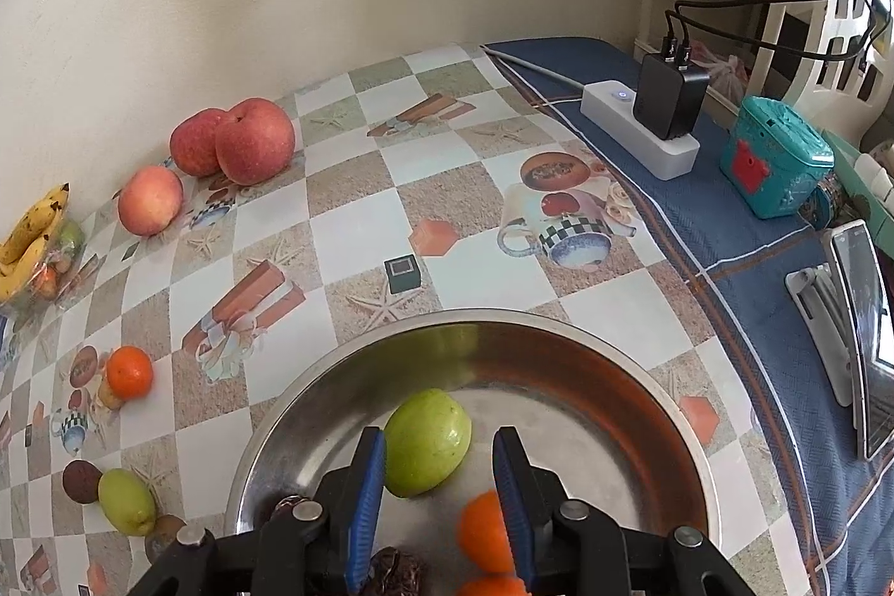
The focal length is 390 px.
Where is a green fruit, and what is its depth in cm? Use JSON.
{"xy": [428, 450], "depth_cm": 16.1}
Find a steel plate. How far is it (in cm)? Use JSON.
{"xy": [285, 409], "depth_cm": 17.6}
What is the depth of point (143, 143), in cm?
34.0
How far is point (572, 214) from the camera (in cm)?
23.6
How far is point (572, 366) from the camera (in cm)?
17.9
